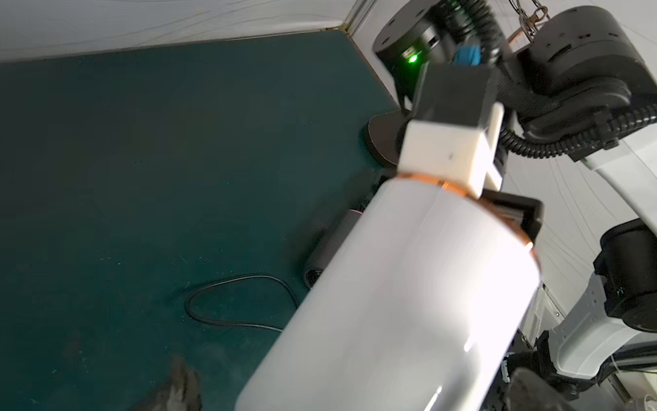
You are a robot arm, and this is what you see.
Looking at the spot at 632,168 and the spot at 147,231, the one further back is the spot at 147,231.
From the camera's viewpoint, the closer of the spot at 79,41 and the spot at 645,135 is the spot at 645,135.
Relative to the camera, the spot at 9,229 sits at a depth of 33 centimetres.
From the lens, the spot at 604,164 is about 21 centimetres away.
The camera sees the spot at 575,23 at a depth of 21 centimetres.
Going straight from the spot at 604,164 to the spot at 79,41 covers 55 centimetres.
